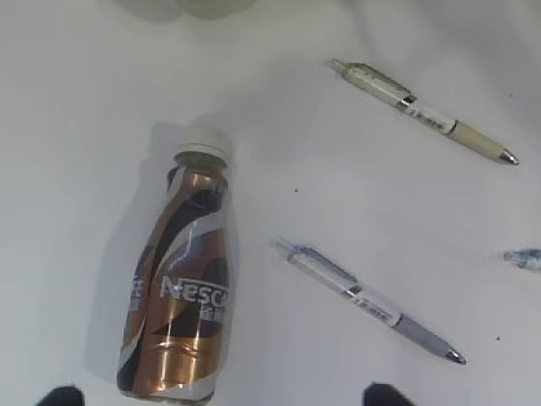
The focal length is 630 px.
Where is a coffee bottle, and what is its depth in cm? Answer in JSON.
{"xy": [182, 286], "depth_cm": 35.0}
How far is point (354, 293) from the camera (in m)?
0.416
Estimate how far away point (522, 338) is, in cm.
43.8
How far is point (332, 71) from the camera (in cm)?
43.7
